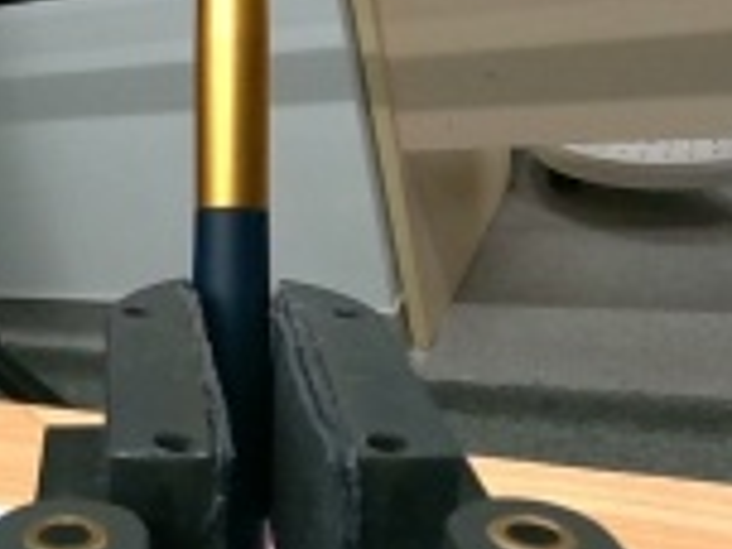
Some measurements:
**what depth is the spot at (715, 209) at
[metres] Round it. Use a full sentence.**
The spot at (715, 209) lies at roughly 1.9 meters from the camera.

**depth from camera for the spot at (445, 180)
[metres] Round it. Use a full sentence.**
Along the camera's viewing axis, the spot at (445, 180) is 1.7 meters out.

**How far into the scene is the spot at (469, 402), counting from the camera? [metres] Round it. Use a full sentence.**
The estimated depth of the spot at (469, 402) from the camera is 1.5 meters.

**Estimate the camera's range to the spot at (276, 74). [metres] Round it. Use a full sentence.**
In camera coordinates, the spot at (276, 74) has a depth of 1.4 meters.

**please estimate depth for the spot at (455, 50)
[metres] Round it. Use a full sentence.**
Looking through the camera, the spot at (455, 50) is about 1.4 meters away.

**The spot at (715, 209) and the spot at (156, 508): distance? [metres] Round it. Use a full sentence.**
The real-world distance between the spot at (715, 209) and the spot at (156, 508) is approximately 1.9 meters.

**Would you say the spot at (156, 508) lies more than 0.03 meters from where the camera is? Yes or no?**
Yes

